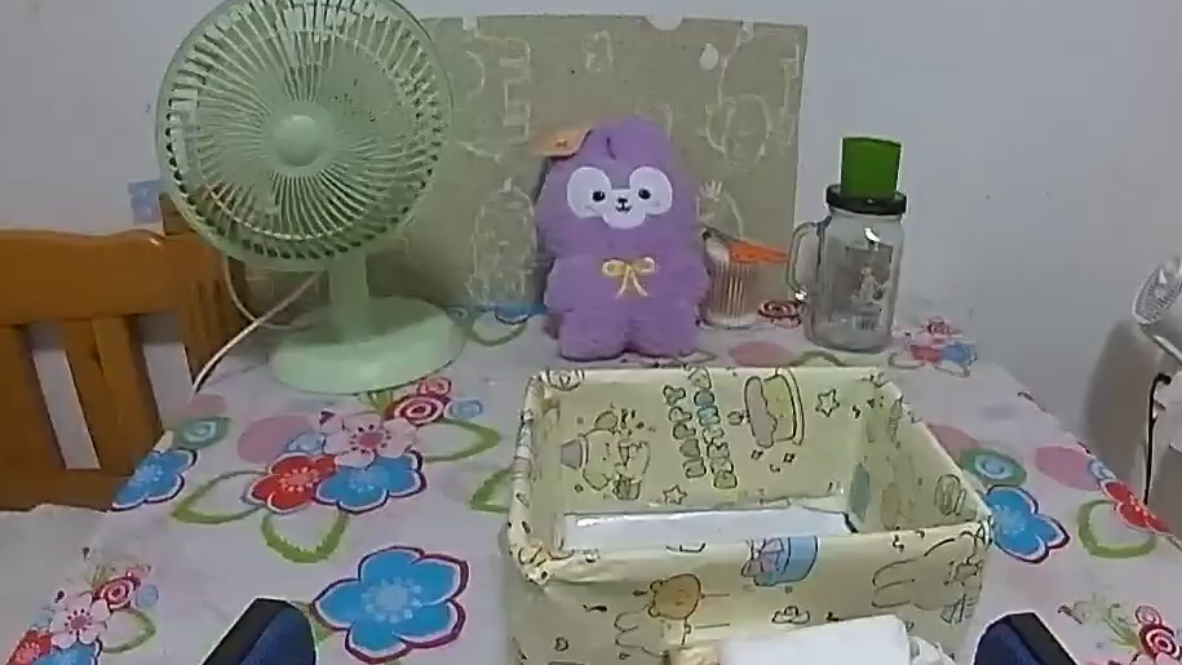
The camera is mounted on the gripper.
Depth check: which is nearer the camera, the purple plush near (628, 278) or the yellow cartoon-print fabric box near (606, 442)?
That's the yellow cartoon-print fabric box.
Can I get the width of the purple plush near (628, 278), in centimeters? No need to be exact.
That'd be about 14 centimeters.
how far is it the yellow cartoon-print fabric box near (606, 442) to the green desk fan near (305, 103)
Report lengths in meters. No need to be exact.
About 0.30 meters.
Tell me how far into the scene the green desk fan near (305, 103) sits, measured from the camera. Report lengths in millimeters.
473 millimeters from the camera.
